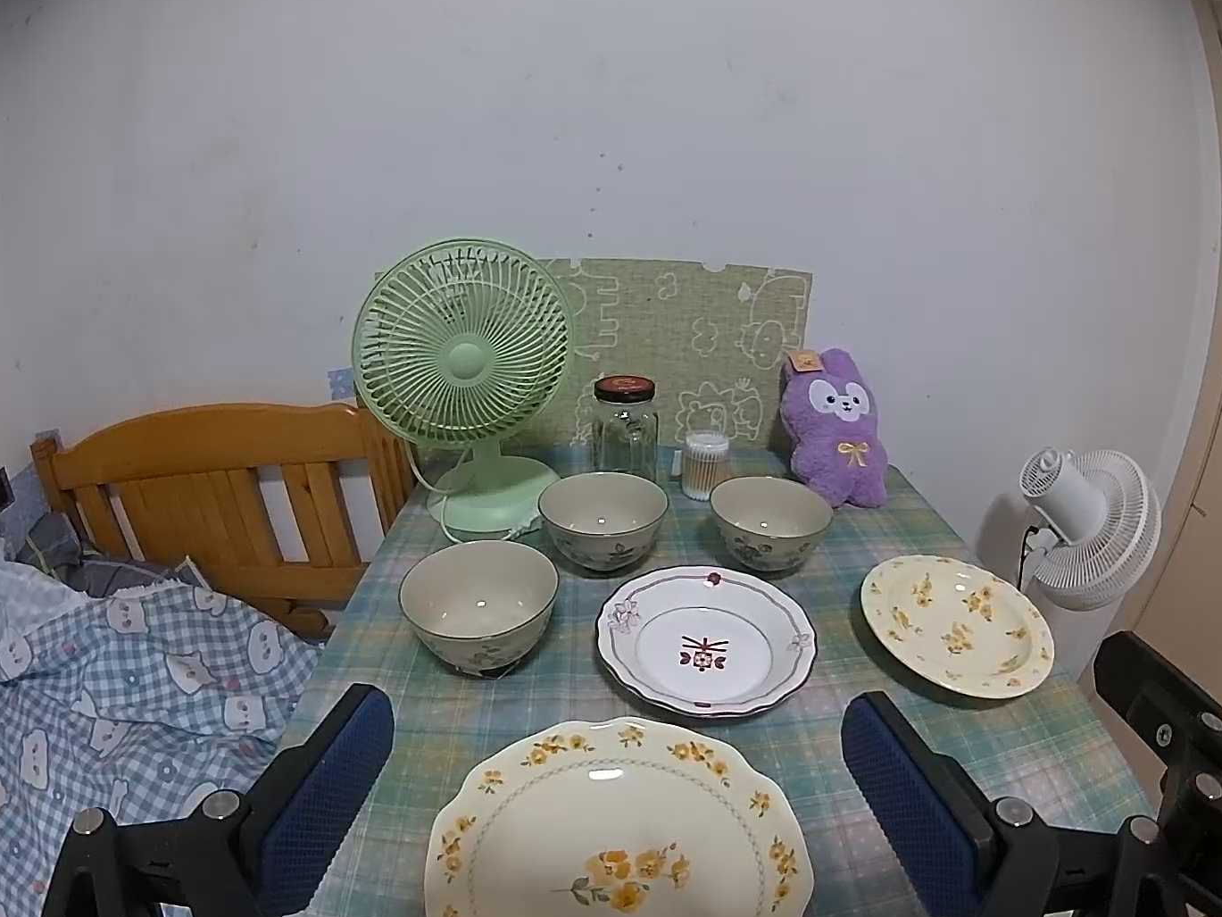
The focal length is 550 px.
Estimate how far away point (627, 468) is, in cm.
64.5
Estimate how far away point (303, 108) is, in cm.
48.6
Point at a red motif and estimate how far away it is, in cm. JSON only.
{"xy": [705, 650], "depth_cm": 44.3}
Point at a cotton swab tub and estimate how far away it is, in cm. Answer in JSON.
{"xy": [707, 464], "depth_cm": 65.2}
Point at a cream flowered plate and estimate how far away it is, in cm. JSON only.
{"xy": [957, 625], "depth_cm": 45.7}
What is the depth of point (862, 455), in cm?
64.2
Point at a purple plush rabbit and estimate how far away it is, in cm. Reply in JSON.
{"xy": [836, 424], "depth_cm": 64.4}
